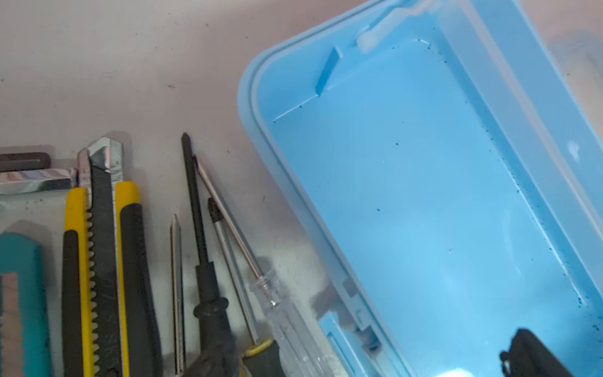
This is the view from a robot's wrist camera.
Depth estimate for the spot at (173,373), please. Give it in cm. It's 20.6 cm away.
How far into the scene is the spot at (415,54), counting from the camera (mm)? About 237 mm.
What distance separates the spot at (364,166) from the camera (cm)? It's about 22.5 cm away.
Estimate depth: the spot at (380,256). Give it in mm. 221 mm.
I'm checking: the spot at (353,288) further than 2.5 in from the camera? yes
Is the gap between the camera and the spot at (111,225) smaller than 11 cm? no
